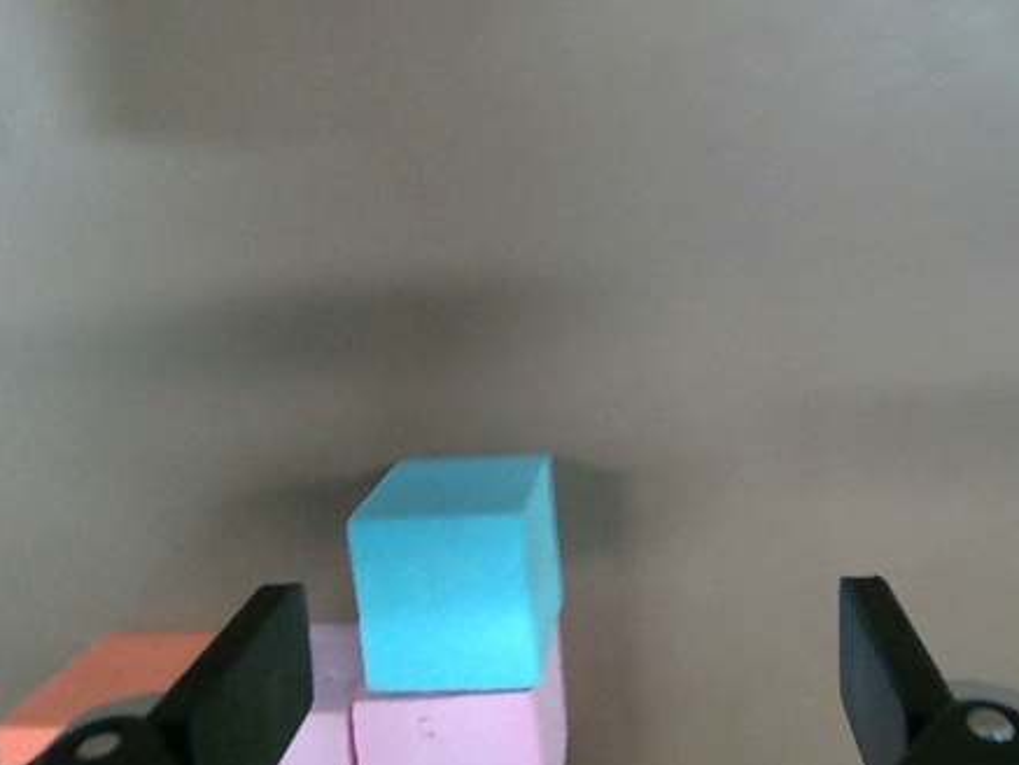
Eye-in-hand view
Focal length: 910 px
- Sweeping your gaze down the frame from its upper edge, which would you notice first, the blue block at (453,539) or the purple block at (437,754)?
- the blue block
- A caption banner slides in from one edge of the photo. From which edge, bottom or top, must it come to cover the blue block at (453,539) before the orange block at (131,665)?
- top
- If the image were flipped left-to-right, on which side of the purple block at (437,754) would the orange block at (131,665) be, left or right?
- right
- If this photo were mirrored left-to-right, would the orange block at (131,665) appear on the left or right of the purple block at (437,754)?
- right
